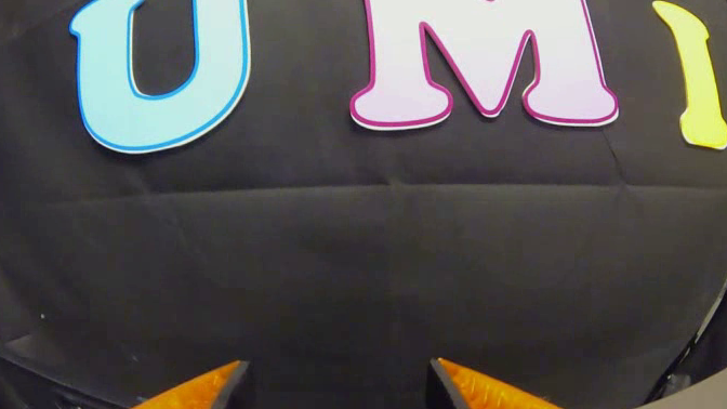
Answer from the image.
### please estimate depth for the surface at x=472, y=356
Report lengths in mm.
445mm

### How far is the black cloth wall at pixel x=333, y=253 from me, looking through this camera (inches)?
16.6in

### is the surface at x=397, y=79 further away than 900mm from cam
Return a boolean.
false

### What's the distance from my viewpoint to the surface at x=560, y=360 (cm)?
44.6cm

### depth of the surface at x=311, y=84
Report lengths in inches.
14.8in

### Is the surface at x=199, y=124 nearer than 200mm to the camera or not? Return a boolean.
false

